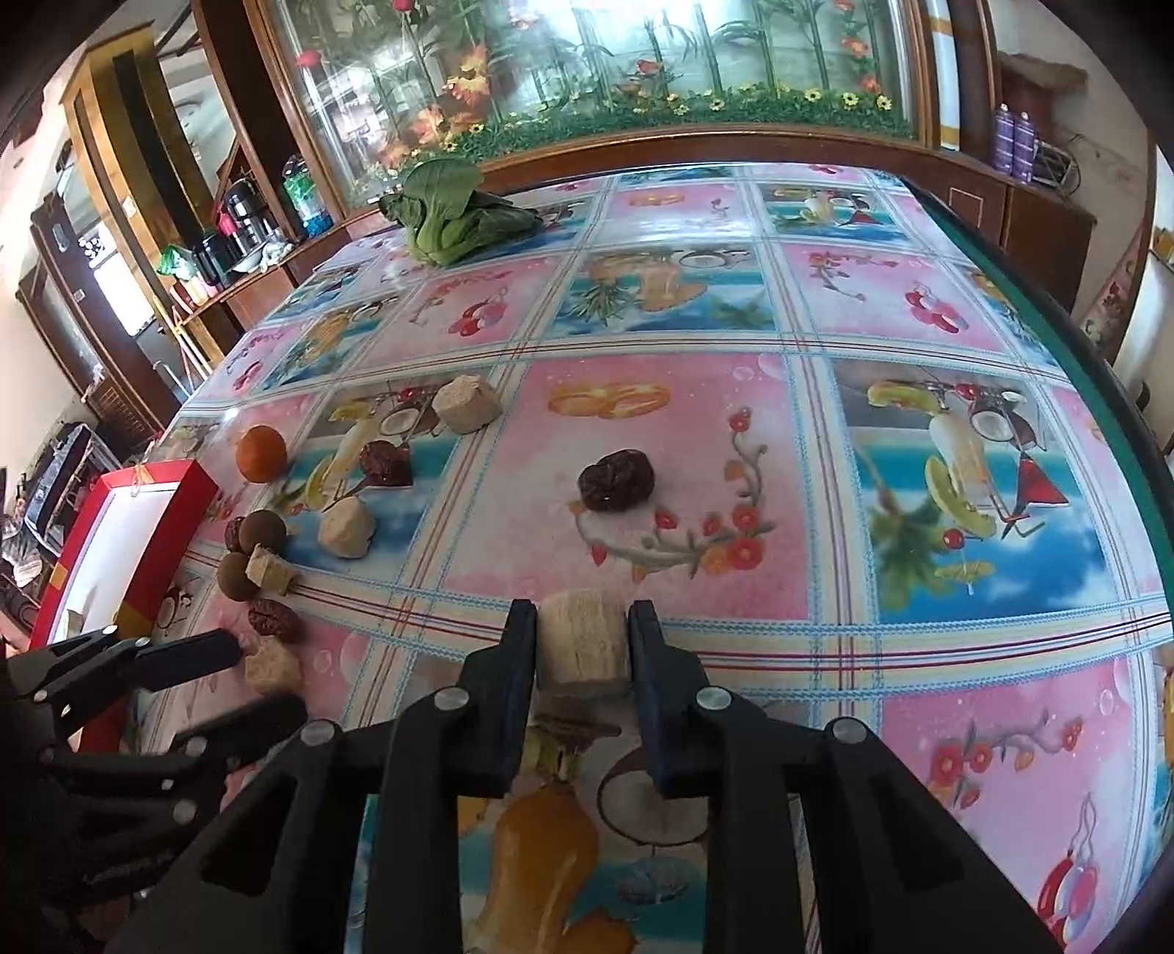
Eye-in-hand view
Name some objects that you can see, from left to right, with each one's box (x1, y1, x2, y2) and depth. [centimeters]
1. brown round ball: [216, 552, 259, 602]; 15.8 cm
2. brown round ball: [236, 425, 287, 484]; 20.6 cm
3. brown round ball: [238, 509, 287, 556]; 17.3 cm
4. beige irregular chunk: [245, 637, 302, 696]; 12.9 cm
5. beige irregular chunk: [246, 545, 297, 594]; 15.4 cm
6. dark red dried date: [248, 597, 302, 643]; 14.3 cm
7. clear plastic bottle: [282, 153, 334, 237]; 96.2 cm
8. beige irregular chunk: [317, 497, 376, 559]; 16.2 cm
9. dark red dried date: [359, 440, 414, 487]; 18.4 cm
10. green leafy vegetable: [379, 157, 541, 266]; 32.5 cm
11. beige irregular chunk: [432, 375, 502, 434]; 18.6 cm
12. beige irregular chunk: [537, 589, 630, 696]; 10.6 cm
13. dark red dried date: [578, 449, 655, 512]; 14.5 cm

